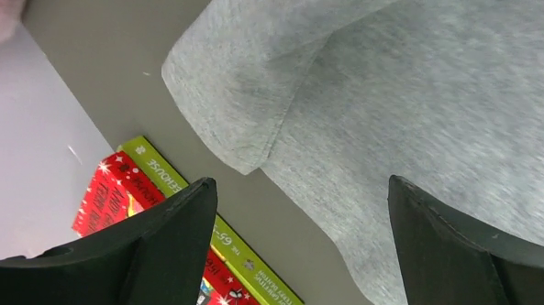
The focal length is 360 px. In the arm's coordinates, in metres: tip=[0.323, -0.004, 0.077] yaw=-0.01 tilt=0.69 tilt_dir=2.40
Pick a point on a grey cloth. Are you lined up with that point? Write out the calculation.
Grey cloth: at (371, 49)
Spot straight below the gripper: (359, 135)
Error right in the image ≈ 0.005 m
Error up in the image ≈ 0.047 m
Image right, in the arm's axes = (cos(yaw), sin(yaw)) = (cos(-0.01), sin(-0.01)) = (1.000, -0.010)
Image up, in the arm's axes = (-sin(yaw), cos(yaw)) = (0.010, 1.000)
Move = error right × image right + error up × image up = 0.005 × (1.000, -0.010) + 0.047 × (0.010, 1.000) = (0.005, 0.047) m
Goal = tip + move = (0.323, -0.004) + (0.005, 0.047) = (0.328, 0.043) m
Length of the move = √(0.005² + 0.047²) = 0.047 m
Lined up (within 0.02 m)? 0.047 ≥ 0.02, so no
